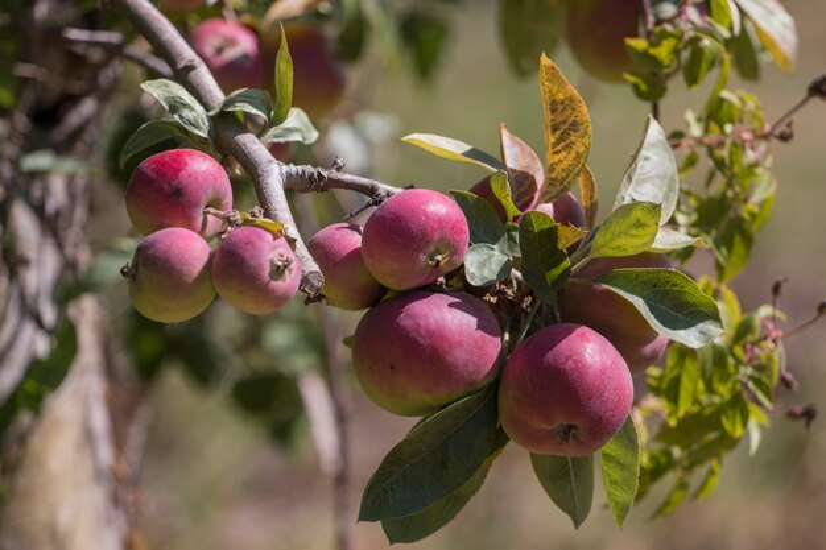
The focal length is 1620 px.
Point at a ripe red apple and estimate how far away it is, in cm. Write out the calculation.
Position in the image: (425, 351)
Opposite edges: (354, 369), (500, 331)
Apparent size = √((500 - 354)² + (369 - 331)²) = 151 px
Physical size ≈ 6.2 cm
Depth = focal length · physical size / apparent size = 1620 · 6.2 / 151 = 66.5 cm
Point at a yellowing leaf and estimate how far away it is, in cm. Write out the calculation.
Position in the image: (562, 131)
Opposite edges: (552, 61), (565, 190)
Apparent size = √((565 - 552)² + (190 - 61)²) = 130 px
Physical size ≈ 5.7 cm
Depth = focal length · physical size / apparent size = 1620 · 5.7 / 130 = 71.0 cm
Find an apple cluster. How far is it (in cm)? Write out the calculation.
Position in the image: (469, 334)
Opposite edges: (308, 244), (632, 397)
Apparent size = √((632 - 308)² + (397 - 244)²) = 358 px
Physical size ≈ 14.7 cm
Depth = focal length · physical size / apparent size = 1620 · 14.7 / 358 = 66.5 cm
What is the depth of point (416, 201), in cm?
64.6
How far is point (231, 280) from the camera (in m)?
0.62
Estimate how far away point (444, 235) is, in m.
0.65
